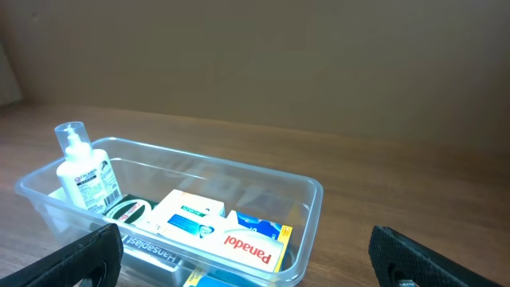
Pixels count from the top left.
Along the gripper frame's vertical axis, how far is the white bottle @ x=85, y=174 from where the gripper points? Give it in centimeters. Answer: Shift 9 centimeters down.
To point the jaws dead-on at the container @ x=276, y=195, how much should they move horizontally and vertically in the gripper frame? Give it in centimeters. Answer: Move the gripper 3 centimeters to the right and 11 centimeters down.
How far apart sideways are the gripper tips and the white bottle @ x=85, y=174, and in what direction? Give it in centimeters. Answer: Close to 20 centimeters to the left.
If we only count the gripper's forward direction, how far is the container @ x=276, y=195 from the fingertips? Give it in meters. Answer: 0.18 meters or so.
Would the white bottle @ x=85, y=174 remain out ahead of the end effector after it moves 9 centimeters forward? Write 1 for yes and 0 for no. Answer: 1
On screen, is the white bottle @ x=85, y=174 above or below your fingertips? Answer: In the picture, the white bottle @ x=85, y=174 is above the fingertips.
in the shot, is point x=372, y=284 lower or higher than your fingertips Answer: Point x=372, y=284 is lower in the shot.
